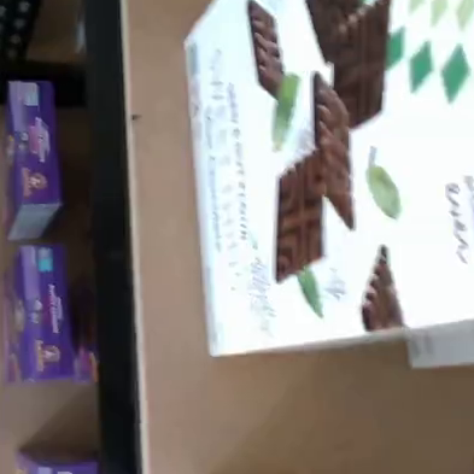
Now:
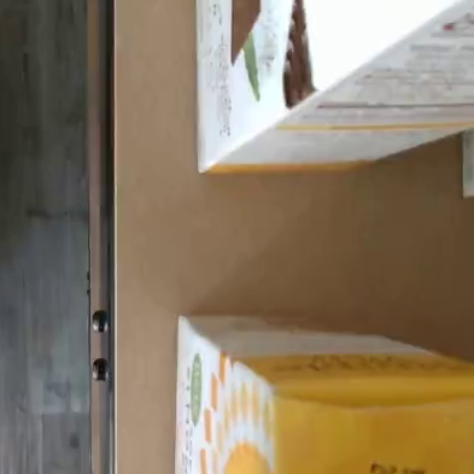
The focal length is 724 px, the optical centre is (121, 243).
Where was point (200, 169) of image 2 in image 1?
[214, 352]
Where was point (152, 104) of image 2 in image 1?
[170, 300]
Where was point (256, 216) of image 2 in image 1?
[259, 392]
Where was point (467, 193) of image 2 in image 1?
[414, 365]
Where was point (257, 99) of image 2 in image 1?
[320, 316]
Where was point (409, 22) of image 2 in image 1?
out of view
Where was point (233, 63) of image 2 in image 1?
[278, 282]
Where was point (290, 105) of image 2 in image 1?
[370, 329]
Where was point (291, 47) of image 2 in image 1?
[372, 292]
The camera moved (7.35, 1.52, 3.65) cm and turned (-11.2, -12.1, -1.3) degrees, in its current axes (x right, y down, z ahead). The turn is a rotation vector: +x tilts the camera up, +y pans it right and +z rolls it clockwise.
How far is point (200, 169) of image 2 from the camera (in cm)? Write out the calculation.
Same point in image 1: (214, 352)
Lens distortion: small
With the camera's turn undone = (214, 352) rotated by (11.2, 12.1, 1.3) degrees = (374, 215)
Disparity in x = 374 - 200 = 174 px
Pixels from centre = 374 - 121 = 253 px
Depth = (focal length * move right - pixels from centre * move ahead) / disparity = (724 * 7.35 - 253 * 3.65) / 174 = (5321.4 - 923.45) / 174 = 4397.95 / 174 = 25.3 cm
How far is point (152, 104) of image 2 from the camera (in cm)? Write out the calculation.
Same point in image 1: (170, 300)
Lens distortion: small
With the camera's turn undone = (170, 300) rotated by (11.2, 12.1, 1.3) degrees = (329, 160)
Disparity in x = 329 - 152 = 177 px
Pixels from centre = 329 - 121 = 208 px
Depth = (focal length * move right - pixels from centre * move ahead) / disparity = (724 * 7.35 - 208 * 3.65) / 177 = (5321.4 - 759.2) / 177 = 4562.2 / 177 = 25.8 cm
